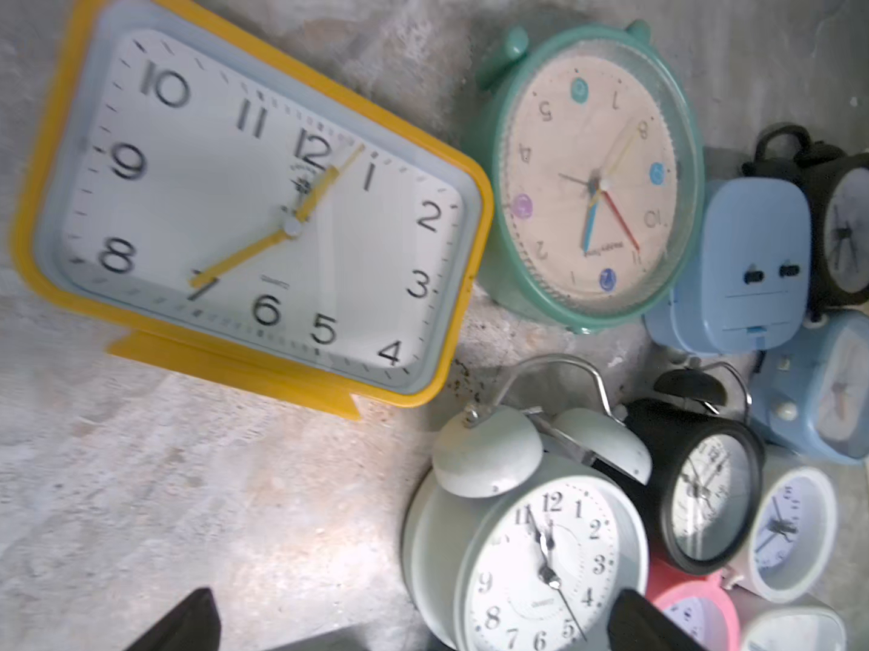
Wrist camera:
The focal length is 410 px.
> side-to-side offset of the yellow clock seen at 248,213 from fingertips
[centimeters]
left: 6.1 centimeters
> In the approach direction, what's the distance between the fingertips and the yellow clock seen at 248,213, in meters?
0.096 meters
